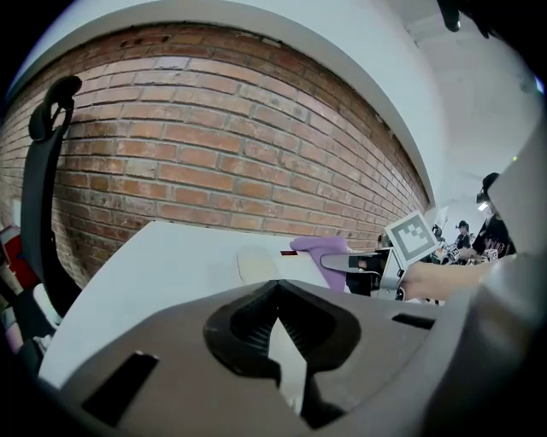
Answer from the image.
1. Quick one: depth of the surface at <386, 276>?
Approx. 13.5 cm
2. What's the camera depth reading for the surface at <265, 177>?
Approx. 41.0 cm
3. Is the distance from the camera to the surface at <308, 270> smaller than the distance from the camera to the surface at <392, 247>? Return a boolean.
False
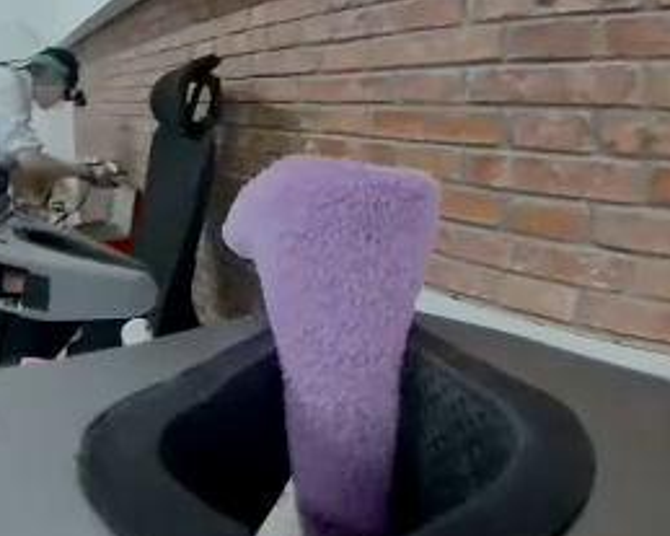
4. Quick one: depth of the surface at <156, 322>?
Approx. 76.7 cm
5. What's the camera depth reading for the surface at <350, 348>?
Approx. 8.2 cm
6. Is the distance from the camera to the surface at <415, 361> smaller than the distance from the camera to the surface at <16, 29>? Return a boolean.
True
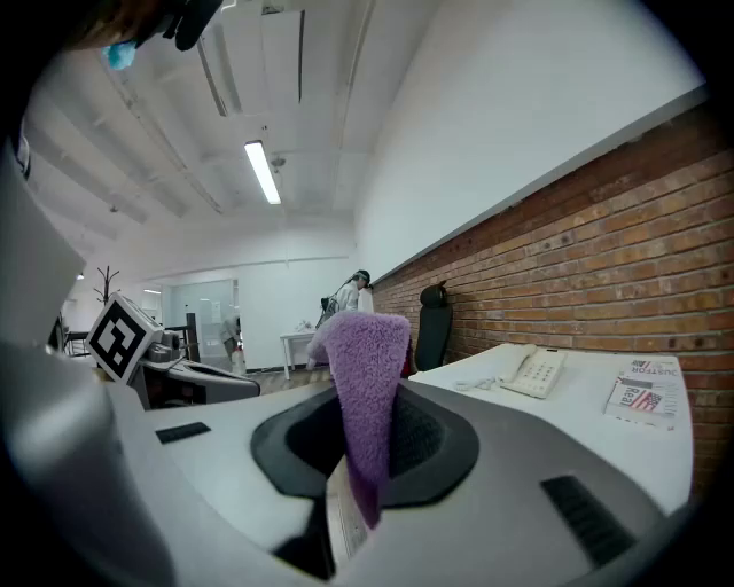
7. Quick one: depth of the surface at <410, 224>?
Approx. 142.9 cm
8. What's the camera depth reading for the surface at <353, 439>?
Approx. 7.6 cm
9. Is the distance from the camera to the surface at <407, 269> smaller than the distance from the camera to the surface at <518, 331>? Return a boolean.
False
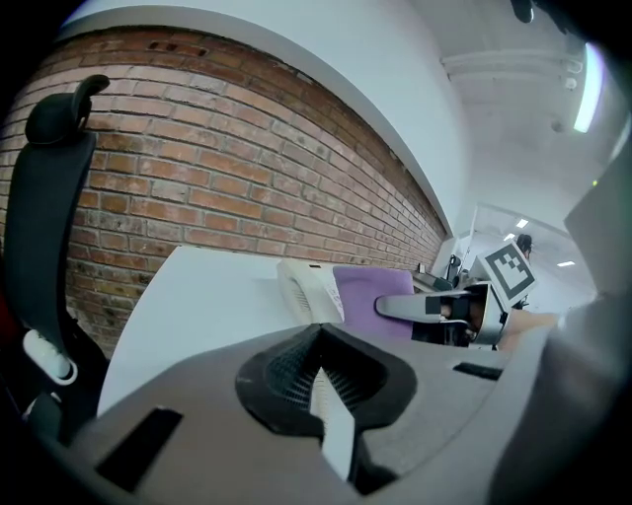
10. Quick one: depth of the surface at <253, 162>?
Approx. 41.2 cm
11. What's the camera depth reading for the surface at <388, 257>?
Approx. 108.1 cm
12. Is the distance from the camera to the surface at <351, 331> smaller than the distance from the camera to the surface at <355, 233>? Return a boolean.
True
